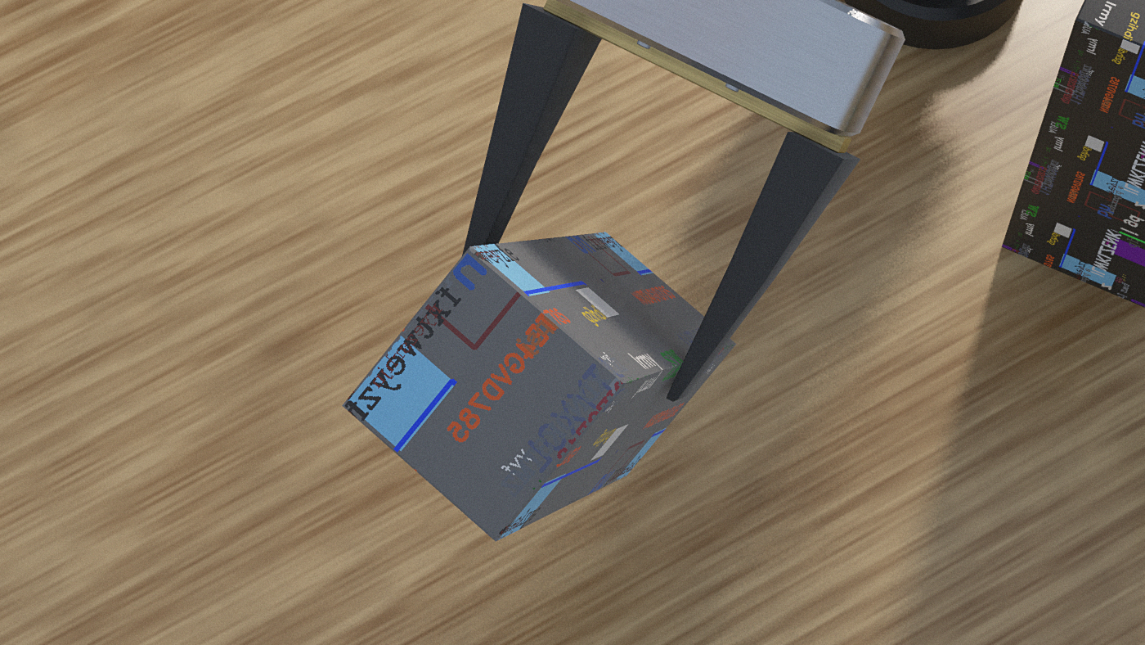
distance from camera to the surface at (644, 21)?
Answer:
97.8 centimetres
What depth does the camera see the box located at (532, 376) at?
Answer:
91.9 centimetres
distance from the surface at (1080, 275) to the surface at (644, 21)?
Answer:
36.9 centimetres
